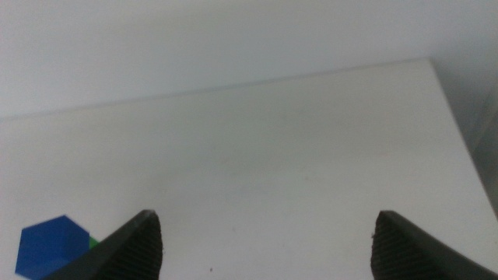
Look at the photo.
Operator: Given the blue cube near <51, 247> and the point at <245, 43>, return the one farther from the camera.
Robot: The point at <245, 43> is further.
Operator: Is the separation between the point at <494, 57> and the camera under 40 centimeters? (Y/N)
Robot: N.
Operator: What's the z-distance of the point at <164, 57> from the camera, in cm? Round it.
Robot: Its depth is about 63 centimeters.
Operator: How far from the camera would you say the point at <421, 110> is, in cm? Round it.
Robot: Estimated at 56 centimeters.
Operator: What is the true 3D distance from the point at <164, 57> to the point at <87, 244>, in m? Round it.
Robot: The distance is about 0.35 meters.
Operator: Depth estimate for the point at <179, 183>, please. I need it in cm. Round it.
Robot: Looks like 57 centimeters.
